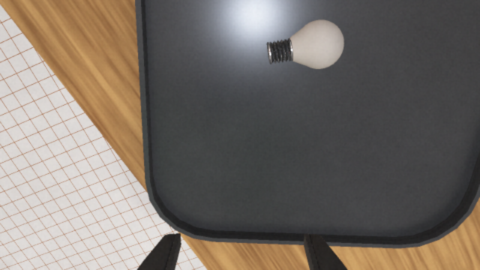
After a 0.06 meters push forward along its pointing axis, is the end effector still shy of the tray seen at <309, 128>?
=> yes
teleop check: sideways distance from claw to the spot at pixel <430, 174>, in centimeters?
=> 12.0 centimeters right
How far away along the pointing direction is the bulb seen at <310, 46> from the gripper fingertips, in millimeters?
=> 64 millimeters
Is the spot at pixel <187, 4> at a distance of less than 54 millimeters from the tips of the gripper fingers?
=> no
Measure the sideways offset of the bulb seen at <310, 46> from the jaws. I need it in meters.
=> 0.033 meters right
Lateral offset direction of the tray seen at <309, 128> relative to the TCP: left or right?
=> right
